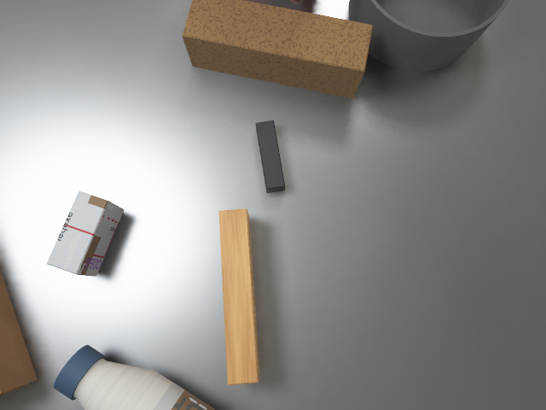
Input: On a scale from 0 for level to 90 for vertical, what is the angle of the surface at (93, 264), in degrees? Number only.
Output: 90
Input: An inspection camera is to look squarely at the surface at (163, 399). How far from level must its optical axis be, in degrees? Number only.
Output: 40
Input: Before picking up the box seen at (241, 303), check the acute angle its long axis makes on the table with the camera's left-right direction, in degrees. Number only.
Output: 86
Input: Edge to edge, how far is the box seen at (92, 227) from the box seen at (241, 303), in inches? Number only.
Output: 3
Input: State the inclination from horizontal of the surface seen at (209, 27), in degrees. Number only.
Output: 0
